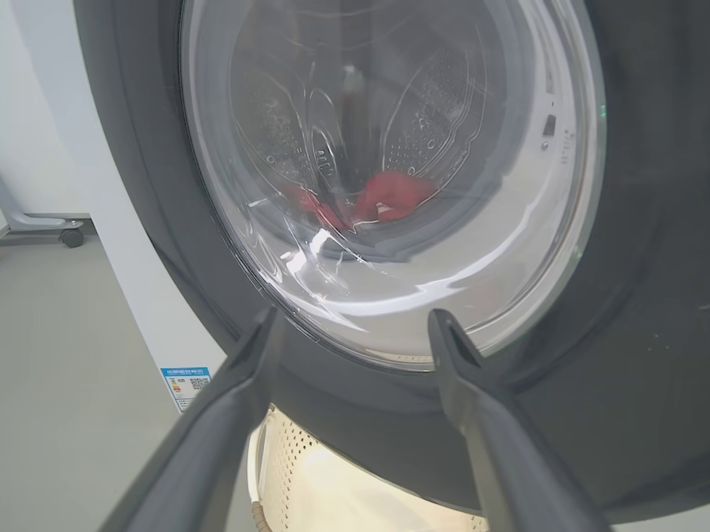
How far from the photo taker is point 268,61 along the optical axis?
13.52 inches

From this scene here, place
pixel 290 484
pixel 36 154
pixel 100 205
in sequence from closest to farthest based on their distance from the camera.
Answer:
1. pixel 100 205
2. pixel 290 484
3. pixel 36 154

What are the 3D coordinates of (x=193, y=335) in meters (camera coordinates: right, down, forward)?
(-0.205, 0.090, 0.457)

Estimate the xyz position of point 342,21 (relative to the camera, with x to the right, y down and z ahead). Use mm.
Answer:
(-12, -224, 337)

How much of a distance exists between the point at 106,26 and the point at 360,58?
0.212 m

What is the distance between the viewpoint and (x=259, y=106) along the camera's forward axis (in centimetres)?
36.2

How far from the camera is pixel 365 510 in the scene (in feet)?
1.489

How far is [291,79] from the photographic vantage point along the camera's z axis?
1.192 ft

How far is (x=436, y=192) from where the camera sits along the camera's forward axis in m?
0.436

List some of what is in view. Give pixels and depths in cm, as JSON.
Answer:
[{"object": "small castor", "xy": [70, 239], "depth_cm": 102.2}]

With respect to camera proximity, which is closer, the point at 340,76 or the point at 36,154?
the point at 340,76

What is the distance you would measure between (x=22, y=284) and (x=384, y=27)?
1.030 meters

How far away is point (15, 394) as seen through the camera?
598 millimetres

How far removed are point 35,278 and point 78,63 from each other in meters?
0.857

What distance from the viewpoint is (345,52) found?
0.358 m

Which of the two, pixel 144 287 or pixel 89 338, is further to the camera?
pixel 89 338

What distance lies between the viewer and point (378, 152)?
428 millimetres

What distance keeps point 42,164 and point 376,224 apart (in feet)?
3.086
